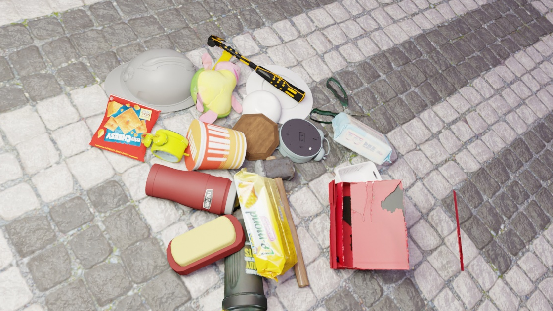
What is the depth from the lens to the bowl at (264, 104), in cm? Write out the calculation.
Edge pixels: (243, 99), (281, 109)
Actual size across the line of sight ≈ 10.9 cm
Size in the image = √((281 - 243)² + (109 - 99)²) = 39 px
Focal length ≈ 450 px
Depth = focal length × actual size / size in the image = 450 × 10.9 / 39 = 125.8 cm
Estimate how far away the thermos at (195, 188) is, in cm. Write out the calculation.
Edge pixels: (147, 179), (235, 200)
Actual size across the line of sight ≈ 21.0 cm
Size in the image = √((235 - 147)² + (200 - 179)²) = 90 px
Depth = focal length × actual size / size in the image = 450 × 21.0 / 90 = 105.0 cm
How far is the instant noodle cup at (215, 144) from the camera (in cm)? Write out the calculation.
Edge pixels: (186, 149), (246, 149)
Actual size across the line of sight ≈ 14.8 cm
Size in the image = 246 - 186 = 60 px
Depth = focal length × actual size / size in the image = 450 × 14.8 / 60 = 111.0 cm
